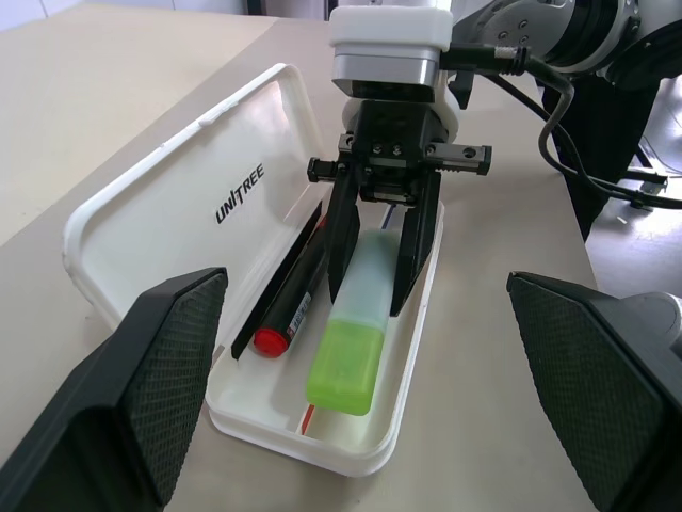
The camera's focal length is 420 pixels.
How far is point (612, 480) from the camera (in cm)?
6.5
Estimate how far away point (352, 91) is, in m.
0.186
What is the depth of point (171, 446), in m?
0.070
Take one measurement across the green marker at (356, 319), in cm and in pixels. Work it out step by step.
Actual size ≈ 2.5 cm
Edges: (331, 314), (386, 325)
Size in pixels = sqrt((386 - 331)^2 + (325 - 314)^2) = 56 px
